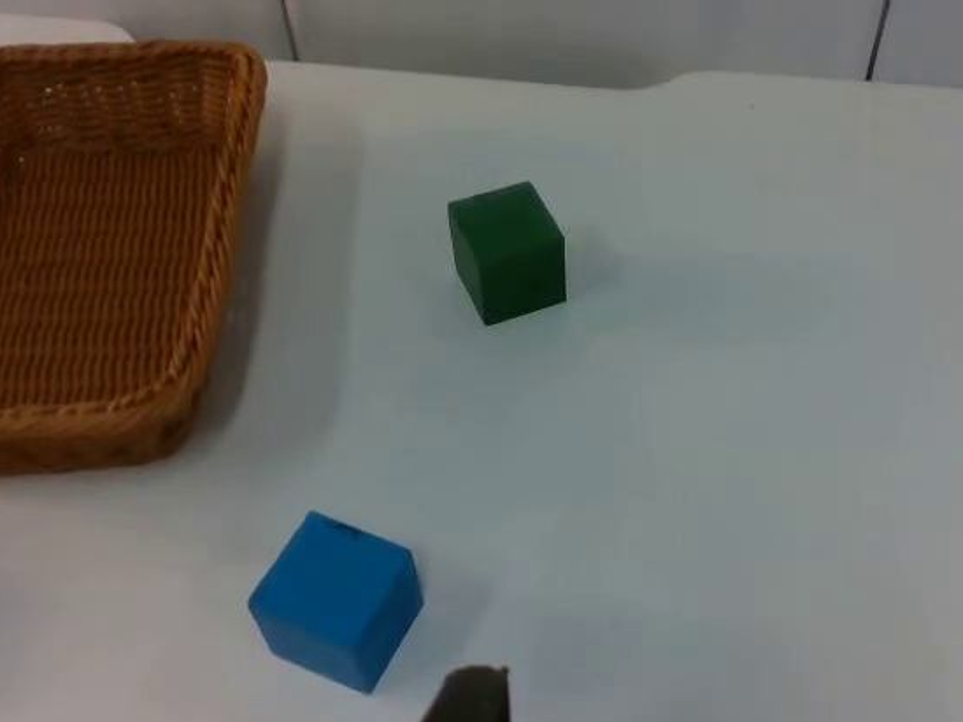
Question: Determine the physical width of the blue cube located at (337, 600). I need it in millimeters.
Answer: Around 65 millimeters across.

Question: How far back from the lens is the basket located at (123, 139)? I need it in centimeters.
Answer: Close to 66.1 centimeters.

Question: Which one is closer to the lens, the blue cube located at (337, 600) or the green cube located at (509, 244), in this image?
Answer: The closer one is the blue cube.

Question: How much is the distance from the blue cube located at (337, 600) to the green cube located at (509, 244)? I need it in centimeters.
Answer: roughly 21.2 centimeters

